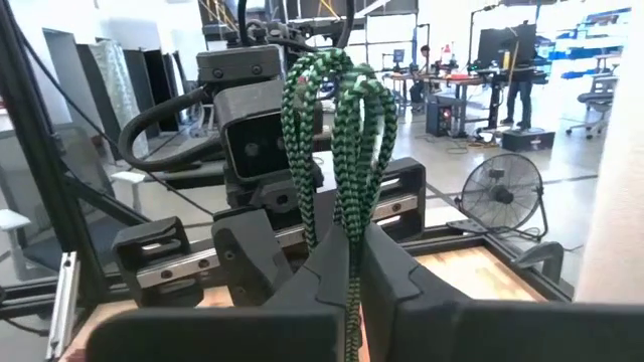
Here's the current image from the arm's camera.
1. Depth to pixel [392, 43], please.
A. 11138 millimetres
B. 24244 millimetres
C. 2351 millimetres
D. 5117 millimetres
D
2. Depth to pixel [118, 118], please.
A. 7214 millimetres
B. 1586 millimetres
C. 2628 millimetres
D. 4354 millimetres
D
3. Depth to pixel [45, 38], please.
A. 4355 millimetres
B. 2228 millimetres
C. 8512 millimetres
A
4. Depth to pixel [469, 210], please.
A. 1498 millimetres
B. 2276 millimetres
B
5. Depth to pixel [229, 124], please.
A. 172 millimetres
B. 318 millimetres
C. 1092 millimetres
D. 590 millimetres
A
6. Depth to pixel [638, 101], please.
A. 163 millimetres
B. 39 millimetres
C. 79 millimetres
A
